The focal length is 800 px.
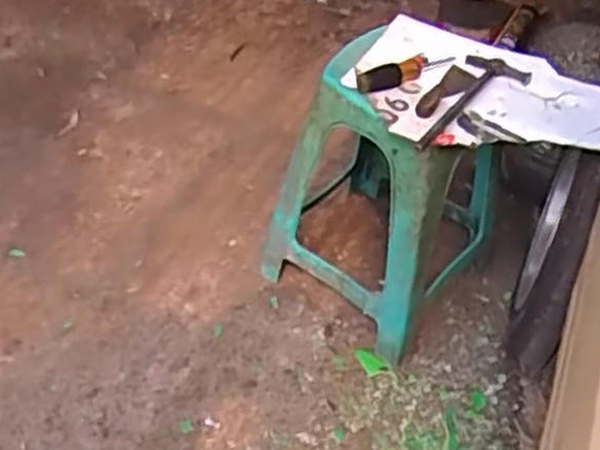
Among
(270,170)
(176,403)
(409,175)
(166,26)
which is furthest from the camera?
(166,26)

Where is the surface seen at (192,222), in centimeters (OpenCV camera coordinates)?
(-21.4, -0.5, 159.0)

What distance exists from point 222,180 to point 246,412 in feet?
1.879

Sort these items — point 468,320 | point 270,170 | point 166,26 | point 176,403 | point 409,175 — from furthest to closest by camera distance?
point 166,26, point 270,170, point 468,320, point 176,403, point 409,175

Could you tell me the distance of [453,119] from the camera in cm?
111.8

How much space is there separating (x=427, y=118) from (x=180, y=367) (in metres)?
0.595

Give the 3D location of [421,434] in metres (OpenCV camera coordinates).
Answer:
(0.198, 0.343, 1.302)

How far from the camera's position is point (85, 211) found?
5.196ft

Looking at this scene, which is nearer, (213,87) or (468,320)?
(468,320)

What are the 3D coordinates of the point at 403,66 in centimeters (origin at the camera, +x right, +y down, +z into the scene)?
(15.4, -23.5, 118.5)

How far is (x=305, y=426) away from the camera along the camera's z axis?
1.303 meters

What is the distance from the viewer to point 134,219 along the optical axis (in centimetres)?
159.7

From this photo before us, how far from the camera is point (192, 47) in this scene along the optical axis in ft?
6.663

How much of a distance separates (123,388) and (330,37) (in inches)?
42.98

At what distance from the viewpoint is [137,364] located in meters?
1.354

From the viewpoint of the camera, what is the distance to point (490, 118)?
3.685 ft

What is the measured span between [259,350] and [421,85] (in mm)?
544

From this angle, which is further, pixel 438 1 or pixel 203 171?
pixel 438 1

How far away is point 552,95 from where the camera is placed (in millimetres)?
1164

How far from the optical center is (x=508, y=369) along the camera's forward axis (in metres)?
1.410

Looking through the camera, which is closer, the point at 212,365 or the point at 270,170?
the point at 212,365

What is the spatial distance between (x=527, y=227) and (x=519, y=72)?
0.471m

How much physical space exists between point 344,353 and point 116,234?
517 mm
